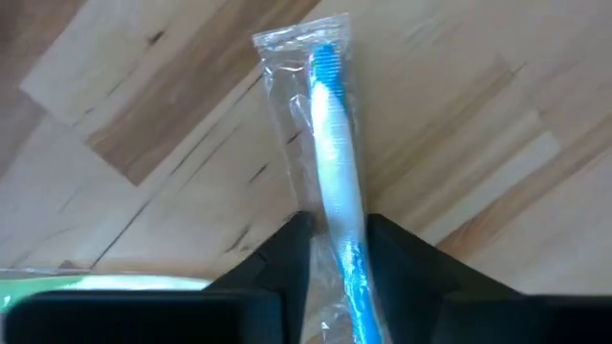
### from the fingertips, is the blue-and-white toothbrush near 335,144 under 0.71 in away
No.

